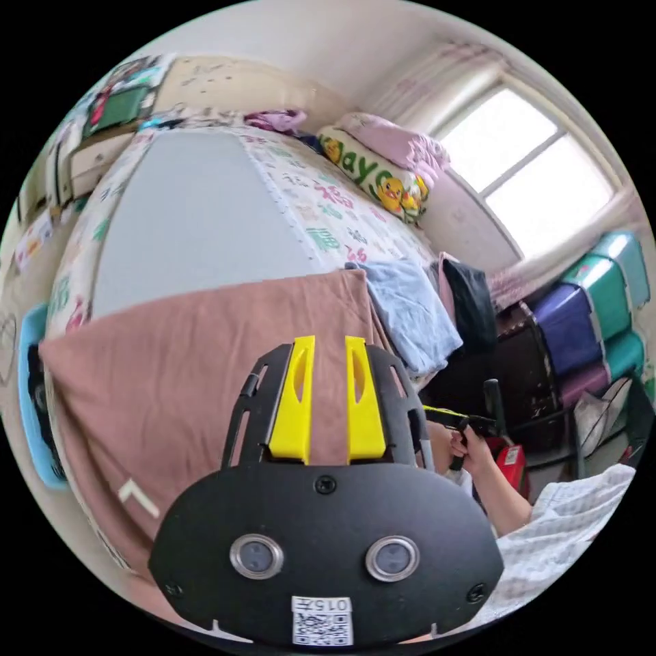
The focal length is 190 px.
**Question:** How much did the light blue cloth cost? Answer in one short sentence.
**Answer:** I can't tell its price from the image.

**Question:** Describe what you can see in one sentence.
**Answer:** My black and yellow gripper is over a brown cloth spread at the near end of a bed with a patterned sheet, in a room with a bright window, stacked colourful bins and a person at the right.

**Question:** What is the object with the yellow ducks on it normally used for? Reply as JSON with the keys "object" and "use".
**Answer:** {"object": "pillow", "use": "resting the head on while sleeping or lying down"}

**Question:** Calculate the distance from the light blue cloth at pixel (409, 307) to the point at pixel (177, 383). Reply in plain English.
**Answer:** Estimated: 477 mm.

